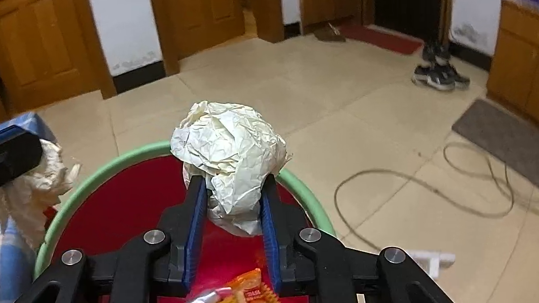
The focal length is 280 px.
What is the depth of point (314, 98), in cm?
136.0
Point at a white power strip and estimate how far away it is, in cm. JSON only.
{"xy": [433, 258], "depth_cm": 50.3}
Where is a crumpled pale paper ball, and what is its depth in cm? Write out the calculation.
Position in the image: (227, 142)
Opposite edges: (208, 207), (245, 105)
Size in the image = √((245 - 208)² + (207 - 105)²) = 109 px
Actual size ≈ 4.7 cm
Distance = focal length × actual size / size in the image = 280 × 4.7 / 109 = 12.1 cm
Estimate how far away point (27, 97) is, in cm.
164.1
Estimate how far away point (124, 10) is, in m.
1.491
